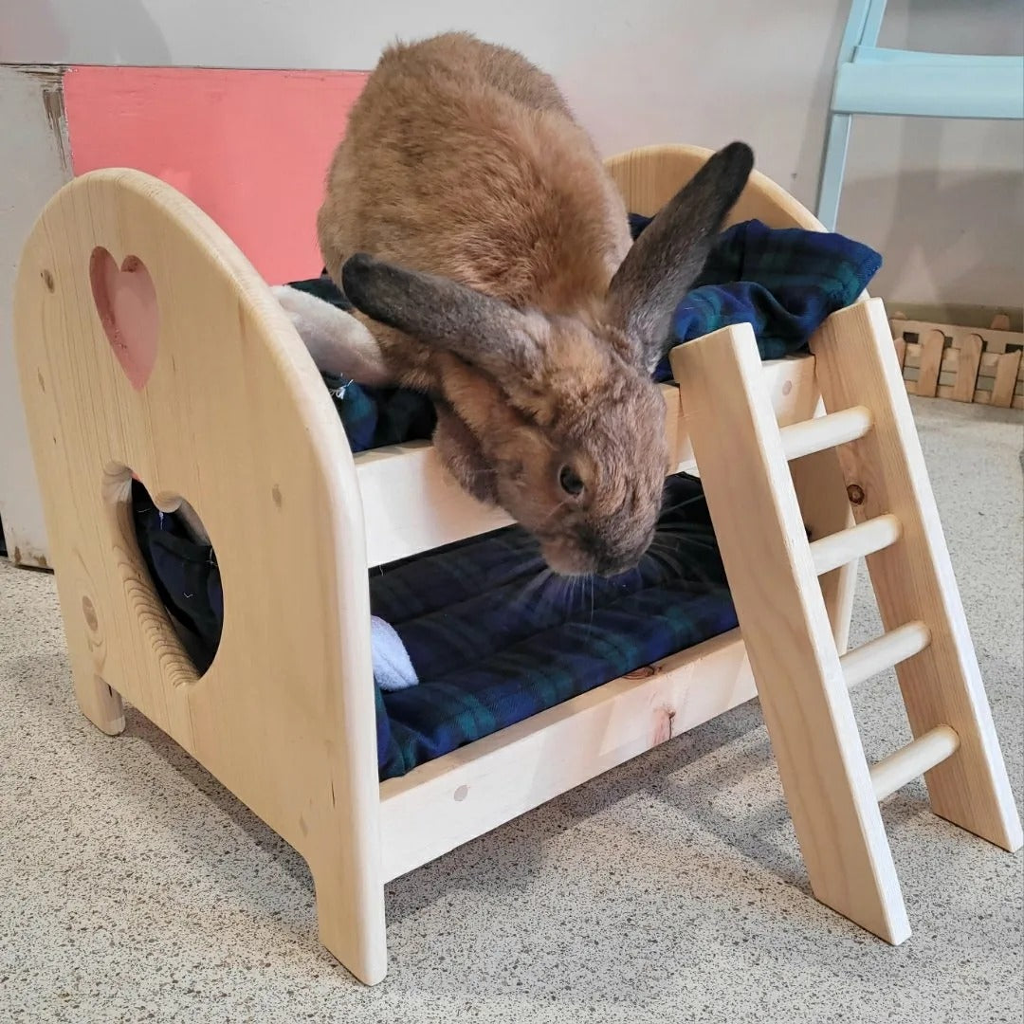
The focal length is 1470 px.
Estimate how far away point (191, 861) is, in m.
0.81
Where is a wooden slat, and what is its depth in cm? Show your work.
Location: (788, 631)
Edges: (711, 335), (869, 929)
Size in pixels = √((869 − 711)² + (929 − 335)²) = 615 px
True size ≈ 32.1 cm
Distance = focal length × true size / size in pixels = 1470 × 32.1 / 615 = 76.7 cm
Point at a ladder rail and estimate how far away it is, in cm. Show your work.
Location: (803, 616)
Edges: (746, 324), (905, 934)
Size in pixels = √((905 − 746)² + (934 − 324)²) = 630 px
True size ≈ 33.8 cm
Distance = focal length × true size / size in pixels = 1470 × 33.8 / 630 = 78.9 cm
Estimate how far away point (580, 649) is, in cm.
83.7
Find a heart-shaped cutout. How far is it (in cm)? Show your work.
Location: (126, 312)
Edges: (101, 246), (144, 386)
Size in pixels = √((144 − 101)² + (386 − 246)²) = 146 px
True size ≈ 7.4 cm
Distance = focal length × true size / size in pixels = 1470 × 7.4 / 146 = 74.5 cm
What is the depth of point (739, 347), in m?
0.75
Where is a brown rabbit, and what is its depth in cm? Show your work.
Location: (512, 291)
Edges: (401, 45), (630, 565)
Size in pixels = √((630 − 401)² + (565 − 45)²) = 568 px
True size ≈ 28.7 cm
Distance = focal length × true size / size in pixels = 1470 × 28.7 / 568 = 74.3 cm
